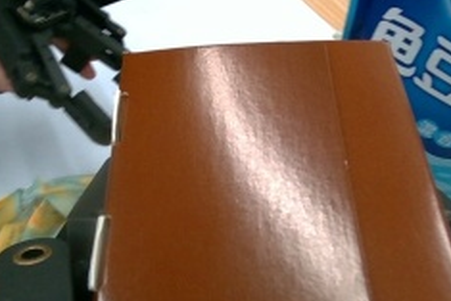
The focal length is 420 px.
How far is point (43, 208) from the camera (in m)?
0.337
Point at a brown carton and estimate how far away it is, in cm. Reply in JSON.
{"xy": [254, 204], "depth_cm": 7.5}
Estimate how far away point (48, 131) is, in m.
0.452
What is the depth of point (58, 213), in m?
0.346
